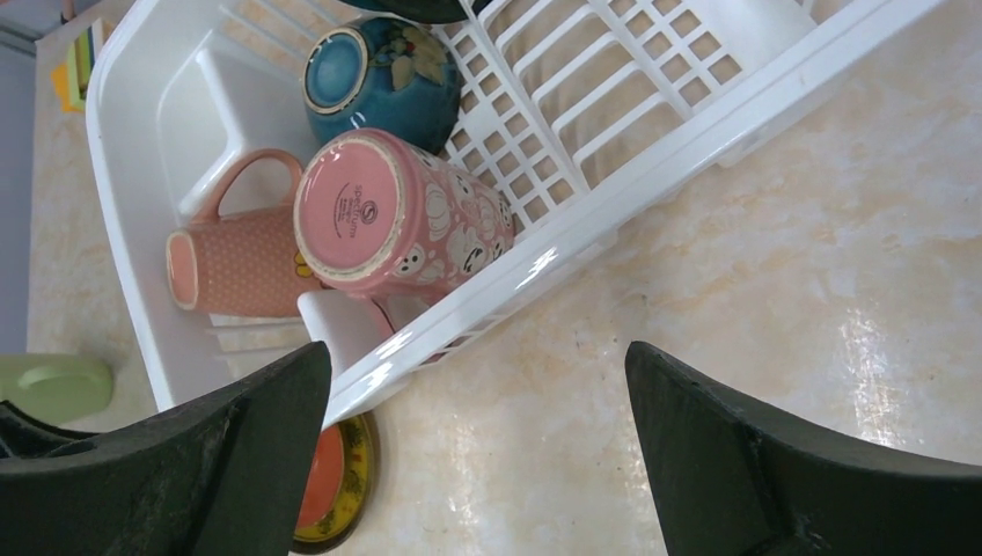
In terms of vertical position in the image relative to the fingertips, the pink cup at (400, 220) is further up.
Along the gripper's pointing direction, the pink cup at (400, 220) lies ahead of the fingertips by 10 centimeters.
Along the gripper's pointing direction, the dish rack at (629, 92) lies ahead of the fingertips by 22 centimeters.
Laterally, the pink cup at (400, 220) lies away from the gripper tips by 4 centimeters to the left.
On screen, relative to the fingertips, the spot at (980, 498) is lower.
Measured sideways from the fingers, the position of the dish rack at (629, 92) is 9 centimeters to the right.
